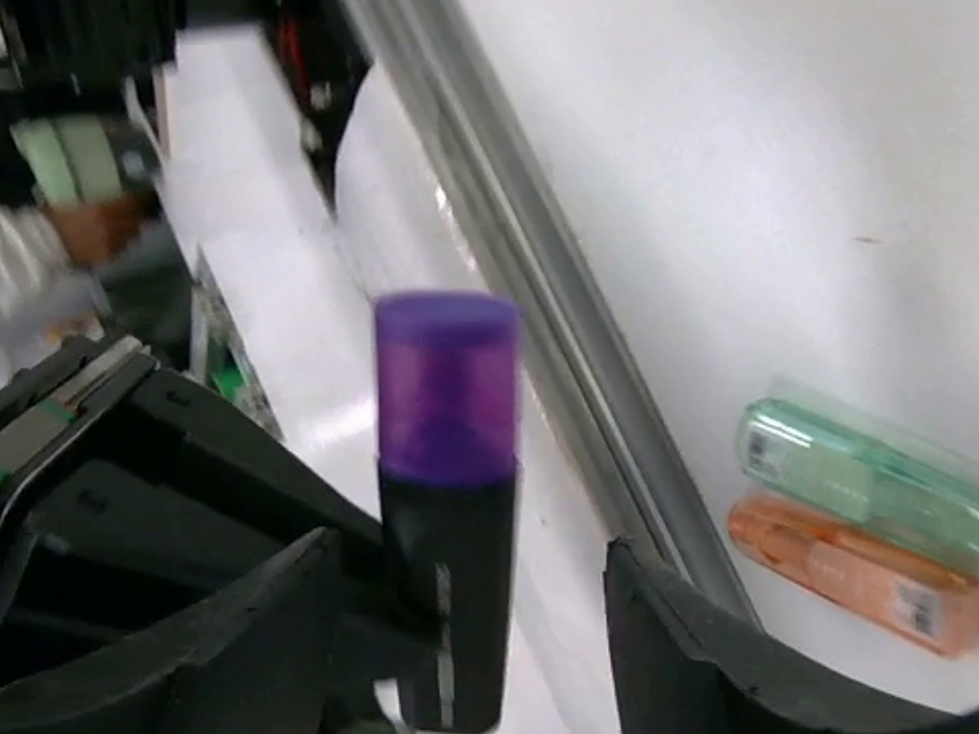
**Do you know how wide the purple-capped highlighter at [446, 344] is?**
About 1 in

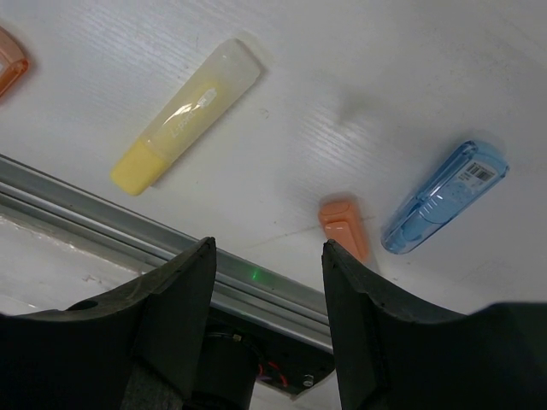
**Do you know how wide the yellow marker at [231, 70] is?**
About 1 in

